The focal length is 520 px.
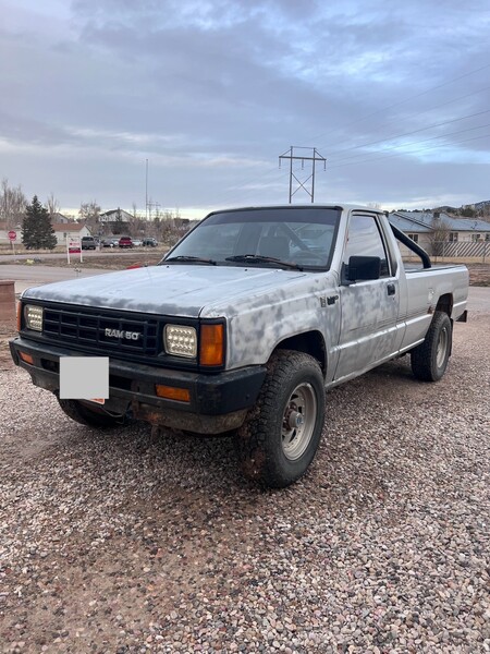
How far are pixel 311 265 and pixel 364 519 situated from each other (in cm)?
177

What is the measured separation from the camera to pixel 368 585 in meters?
2.43

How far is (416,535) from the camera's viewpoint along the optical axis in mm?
2838

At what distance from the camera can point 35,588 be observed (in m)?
2.40

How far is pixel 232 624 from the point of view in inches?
86.0

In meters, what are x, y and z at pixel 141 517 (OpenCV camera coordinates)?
(-0.60, 1.09, 2.98)

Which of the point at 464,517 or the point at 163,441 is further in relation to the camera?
the point at 163,441

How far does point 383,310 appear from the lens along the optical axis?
442 cm

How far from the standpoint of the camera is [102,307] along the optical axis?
3078mm

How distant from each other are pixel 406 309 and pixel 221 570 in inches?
127

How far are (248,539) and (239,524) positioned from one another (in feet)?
0.48

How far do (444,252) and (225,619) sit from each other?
47650 millimetres

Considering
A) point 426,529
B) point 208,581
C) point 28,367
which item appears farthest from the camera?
point 28,367

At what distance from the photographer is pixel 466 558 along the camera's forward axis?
8.67 ft

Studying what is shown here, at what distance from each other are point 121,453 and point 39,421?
1.14 meters

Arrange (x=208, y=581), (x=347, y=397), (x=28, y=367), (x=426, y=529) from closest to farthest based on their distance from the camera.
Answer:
1. (x=208, y=581)
2. (x=426, y=529)
3. (x=28, y=367)
4. (x=347, y=397)

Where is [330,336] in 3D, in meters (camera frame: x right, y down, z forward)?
(0.60, 0.06, 3.63)

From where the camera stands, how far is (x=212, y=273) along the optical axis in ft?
12.2

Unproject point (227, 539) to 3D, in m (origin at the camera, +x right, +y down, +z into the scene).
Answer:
(-0.10, 1.14, 2.79)

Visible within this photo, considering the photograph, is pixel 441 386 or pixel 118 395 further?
pixel 441 386

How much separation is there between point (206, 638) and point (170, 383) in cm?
117

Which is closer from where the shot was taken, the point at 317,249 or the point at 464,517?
the point at 464,517

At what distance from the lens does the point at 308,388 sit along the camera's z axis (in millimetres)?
3365
